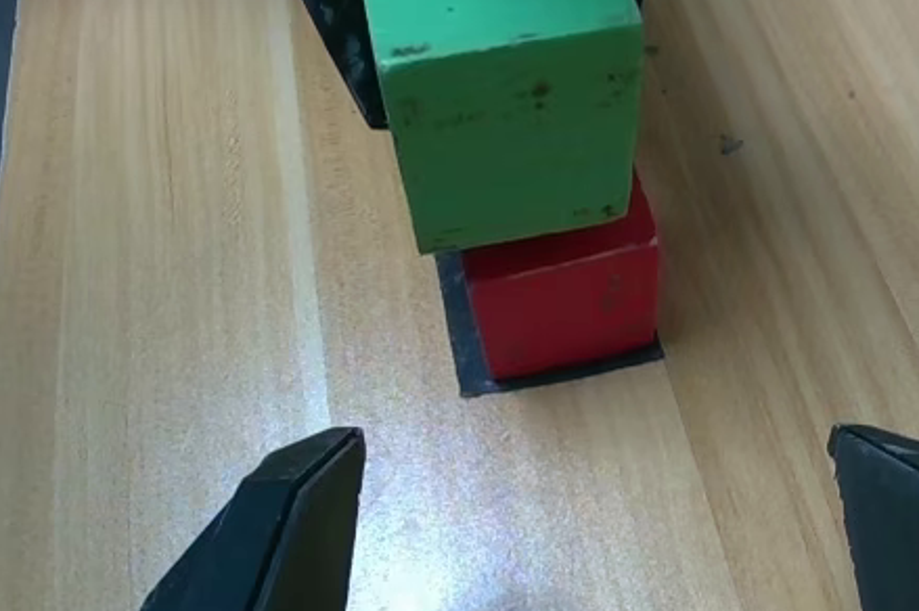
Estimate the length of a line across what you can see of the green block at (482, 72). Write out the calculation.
Physical size ≈ 4.0 cm
Endpoints: (384, 90), (642, 45)
Apparent size = sqrt((642 - 384)^2 + (90 - 45)^2) = 262 px
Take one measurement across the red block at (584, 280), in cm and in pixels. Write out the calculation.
Physical size ≈ 4.0 cm
Endpoints: (476, 317), (659, 256)
Apparent size = sqrt((659 - 476)^2 + (317 - 256)^2) = 193 px
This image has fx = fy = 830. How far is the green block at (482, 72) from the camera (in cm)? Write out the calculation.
Distance from the camera = focal length * physical size / apparent size = 830 * 4.0 / 262 = 12.7 cm
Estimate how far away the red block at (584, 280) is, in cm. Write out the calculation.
Distance from the camera = focal length * physical size / apparent size = 830 * 4.0 / 193 = 17.2 cm
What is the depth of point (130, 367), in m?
0.208
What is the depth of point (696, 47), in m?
0.243
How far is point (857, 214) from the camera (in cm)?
20.9
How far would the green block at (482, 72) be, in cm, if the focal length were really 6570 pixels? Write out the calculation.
Distance from the camera = focal length * physical size / apparent size = 6570 * 4.0 / 262 = 100.3 cm
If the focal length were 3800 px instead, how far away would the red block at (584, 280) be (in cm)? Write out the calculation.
Distance from the camera = focal length * physical size / apparent size = 3800 * 4.0 / 193 = 78.8 cm
